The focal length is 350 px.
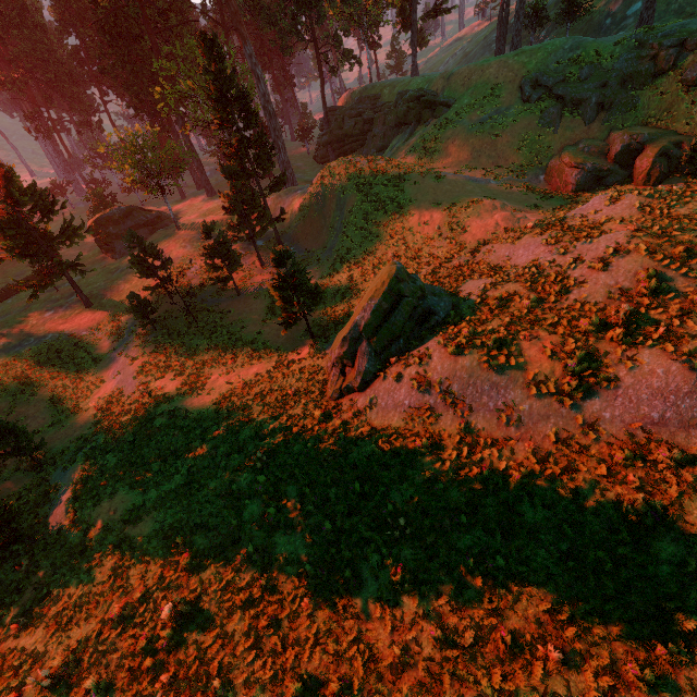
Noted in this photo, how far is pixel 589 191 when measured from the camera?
24438 millimetres

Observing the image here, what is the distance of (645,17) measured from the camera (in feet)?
95.1

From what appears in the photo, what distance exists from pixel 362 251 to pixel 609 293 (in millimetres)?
18388

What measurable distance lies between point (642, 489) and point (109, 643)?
14077mm

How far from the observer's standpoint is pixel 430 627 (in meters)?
6.93

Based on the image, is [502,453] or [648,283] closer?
[502,453]

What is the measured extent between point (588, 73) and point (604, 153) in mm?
7650

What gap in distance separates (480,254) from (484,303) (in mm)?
6916

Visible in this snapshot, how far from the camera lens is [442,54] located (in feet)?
232

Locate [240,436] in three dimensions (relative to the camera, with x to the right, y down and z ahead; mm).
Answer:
(-4839, 3915, 15562)

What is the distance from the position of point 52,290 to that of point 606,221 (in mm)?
48796

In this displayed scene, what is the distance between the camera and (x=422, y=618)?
734 centimetres

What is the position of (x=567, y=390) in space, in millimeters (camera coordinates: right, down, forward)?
(5972, 1141, 9484)

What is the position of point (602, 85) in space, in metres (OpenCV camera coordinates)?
(18.79, -19.43, 25.75)

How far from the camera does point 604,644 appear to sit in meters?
6.03

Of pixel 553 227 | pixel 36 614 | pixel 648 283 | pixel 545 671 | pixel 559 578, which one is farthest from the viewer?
pixel 553 227

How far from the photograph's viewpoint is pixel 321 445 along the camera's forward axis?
41.2 ft

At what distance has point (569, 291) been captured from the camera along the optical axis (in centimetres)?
1198

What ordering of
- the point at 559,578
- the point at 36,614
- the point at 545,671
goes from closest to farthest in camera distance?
the point at 545,671 → the point at 559,578 → the point at 36,614

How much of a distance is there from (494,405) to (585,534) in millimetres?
3765

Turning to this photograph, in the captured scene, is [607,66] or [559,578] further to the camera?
[607,66]

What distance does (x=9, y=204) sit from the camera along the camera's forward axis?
2531 cm

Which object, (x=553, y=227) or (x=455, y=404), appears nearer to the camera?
(x=455, y=404)
